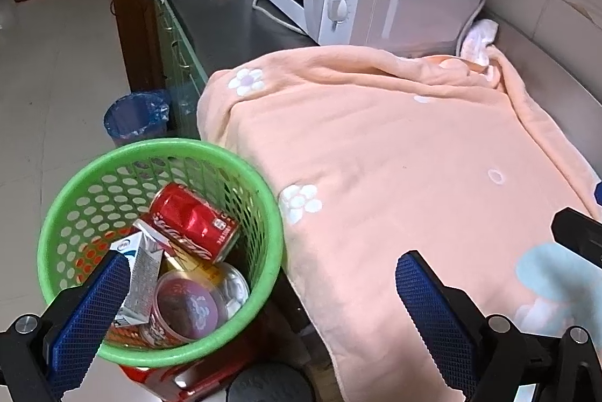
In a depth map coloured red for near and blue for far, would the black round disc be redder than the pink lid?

no

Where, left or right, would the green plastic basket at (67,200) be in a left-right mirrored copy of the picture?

right

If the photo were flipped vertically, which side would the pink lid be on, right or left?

left

